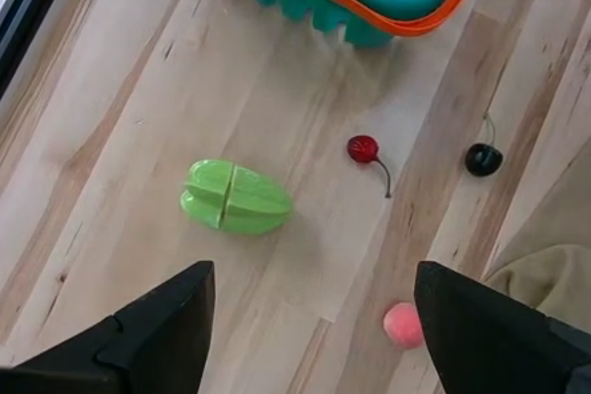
In this gripper-camera view, which is closer to the fingertips: the pink ball or the dark cherry at [485, 159]? -> the pink ball
With respect to the red cherry at [364, 147], what is the relative position of the dark cherry at [485, 159] along the camera's left/right, up/down and forward/back axes? -> right by 8.9 centimetres, down by 0.9 centimetres, back by 0.6 centimetres
